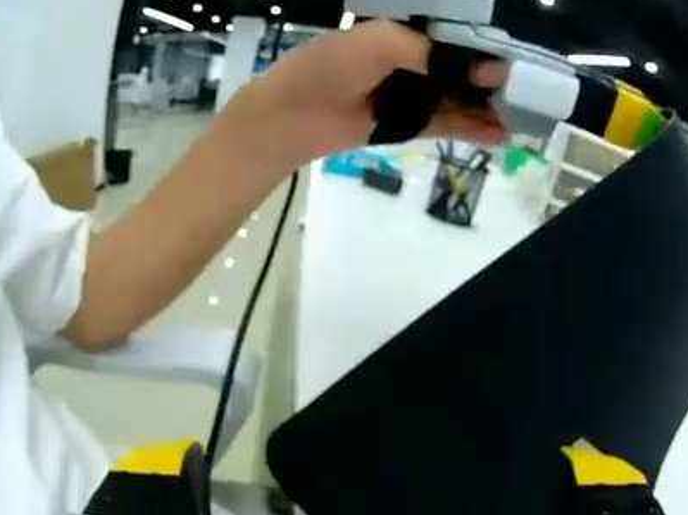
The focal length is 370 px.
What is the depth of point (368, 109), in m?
0.175
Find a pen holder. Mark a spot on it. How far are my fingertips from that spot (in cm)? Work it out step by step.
Where the fingertips would meet: pixel (415, 431), depth ≈ 12.8 cm
Pen holder: pixel (456, 186), depth ≈ 55.1 cm
Ahead = object depth − fingertip depth = 55.1 − 12.8 = 42.3 cm
Right of the fingertips ≈ 9.9 cm
Down from the fingertips ≈ -20.4 cm
Distance = √(ahead² + right² + down²) = √(42.3² + 9.9² + (-20.4)²) = 48.0 cm
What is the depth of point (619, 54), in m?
3.381
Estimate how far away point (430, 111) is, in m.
0.174
